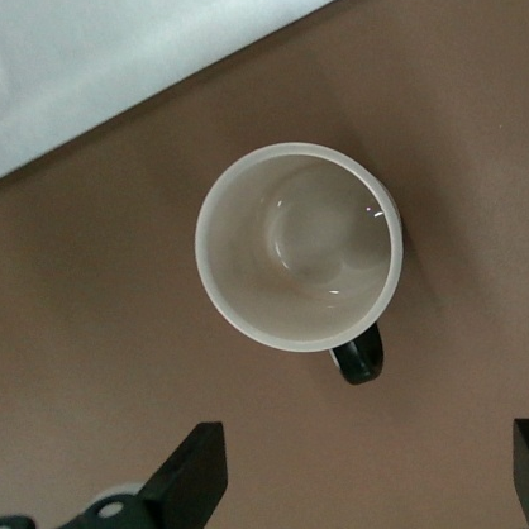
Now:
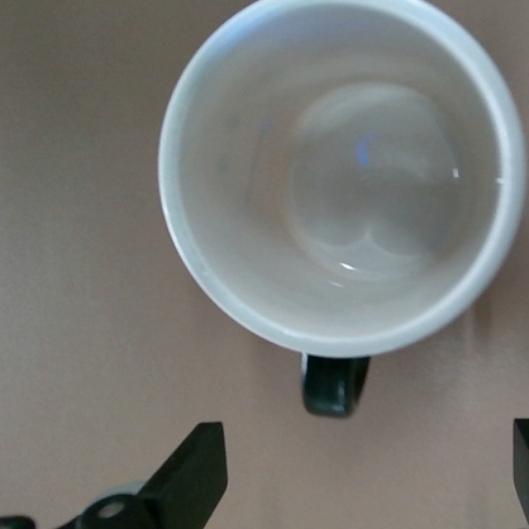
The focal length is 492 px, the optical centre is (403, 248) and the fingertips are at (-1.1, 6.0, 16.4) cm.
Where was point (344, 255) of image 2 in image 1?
[334, 284]
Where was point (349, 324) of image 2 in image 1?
[346, 323]
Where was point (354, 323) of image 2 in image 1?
[349, 321]
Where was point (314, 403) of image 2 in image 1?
[352, 377]
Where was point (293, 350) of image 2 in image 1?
[323, 350]
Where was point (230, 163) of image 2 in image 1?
[242, 268]
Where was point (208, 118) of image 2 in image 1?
[220, 253]
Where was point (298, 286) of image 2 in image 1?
[311, 317]
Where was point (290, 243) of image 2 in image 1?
[297, 294]
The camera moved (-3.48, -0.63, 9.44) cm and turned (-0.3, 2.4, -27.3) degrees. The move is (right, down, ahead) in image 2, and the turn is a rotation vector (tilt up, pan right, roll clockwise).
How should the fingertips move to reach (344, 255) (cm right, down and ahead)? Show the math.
In image 1: (334, 284)
Lens distortion: small
Without the rotation = (334, 284) rotated by (0.3, -2.4, 27.3) degrees = (305, 241)
Disparity in x = 305 − 344 = -39 px
Pixels from centre = 305 − 403 = -98 px
Depth = (focal length × move right − pixels from centre × move ahead) ÷ disparity = (492 × (-3.48) − (-98) × 9.44) ÷ (-39) = (-1712.16 − (-925.12)) ÷ (-39) = -787.04 ÷ (-39) = 20.2 cm
Right of the camera = (x − centre x) × depth ÷ focal length = (344 − 403) × 20.2 ÷ 492 = -2.4 cm
Down from the camera = (y − centre y) × depth ÷ focal length = (255 − 248) × 20.2 ÷ 492 = 0.3 cm
Offset = (right, down, depth) − fingertips = (-2.4, 0.3, 20.2) − (-1.1, 6.0, 16.4) = (-1.3, -5.7, 3.8) cm
Between the fingers? no
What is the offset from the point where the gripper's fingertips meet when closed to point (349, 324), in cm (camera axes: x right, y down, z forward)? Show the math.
In image 1: (346, 323)
Lens distortion: small
Without the rotation = (346, 323) rotated by (0.3, -2.4, 27.3) degrees = (298, 281)
Disparity in x = 298 − 349 = -51 px
Pixels from centre = 298 − 403 = -105 px
Depth = (focal length × move right − pixels from centre × move ahead) ÷ disparity = (492 × (-3.48) − (-105) × 9.44) ÷ (-51) = (-1712.16 − (-991.2)) ÷ (-51) = -720.96 ÷ (-51) = 14.1 cm
Right of the camera = (x − centre x) × depth ÷ focal length = (349 − 403) × 14.1 ÷ 492 = -1.5 cm
Down from the camera = (y − centre y) × depth ÷ focal length = (324 − 248) × 14.1 ÷ 492 = 2.2 cm
Offset = (right, down, depth) − fingertips = (-1.5, 2.2, 14.1) − (-1.1, 6.0, 16.4) = (-0.4, -3.8, -2.3) cm
Between the fingers? no
